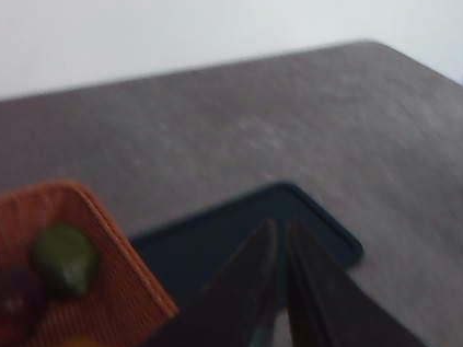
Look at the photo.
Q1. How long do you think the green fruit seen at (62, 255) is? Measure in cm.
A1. 7.3cm

